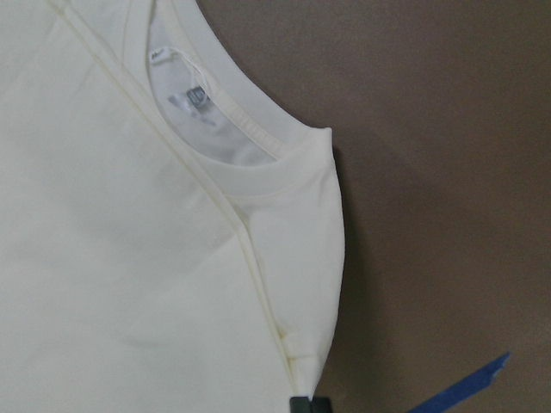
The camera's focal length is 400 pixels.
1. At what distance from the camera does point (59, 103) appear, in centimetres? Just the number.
31.1
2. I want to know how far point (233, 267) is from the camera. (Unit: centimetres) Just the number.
24.1
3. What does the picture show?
A white round-necked shirt lying on a brown surface, with a blue strip nearby.
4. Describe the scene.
A white garment with a round neckline lies on a plain brown surface, with some printed markings visible inside the neck. A strip of blue, tape-like material is on the surface at the lower right. A small dark object, possibly a gripper tip, shows at the bottom edge.
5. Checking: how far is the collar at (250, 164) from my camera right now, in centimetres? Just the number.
25.2
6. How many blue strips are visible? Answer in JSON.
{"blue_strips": 1}
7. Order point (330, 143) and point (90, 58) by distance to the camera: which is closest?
point (330, 143)
